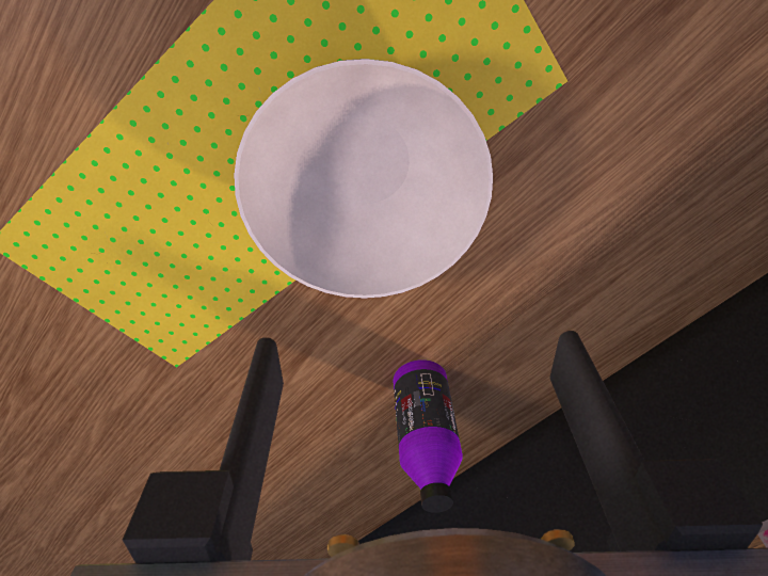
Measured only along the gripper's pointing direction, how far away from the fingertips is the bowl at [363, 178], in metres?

0.306 metres

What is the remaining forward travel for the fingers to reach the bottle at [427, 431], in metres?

0.221 metres

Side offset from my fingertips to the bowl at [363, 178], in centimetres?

left: 2.3 centimetres

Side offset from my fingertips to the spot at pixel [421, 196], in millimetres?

right: 29 millimetres

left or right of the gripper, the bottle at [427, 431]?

right

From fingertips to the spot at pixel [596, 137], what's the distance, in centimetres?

36.4 centimetres

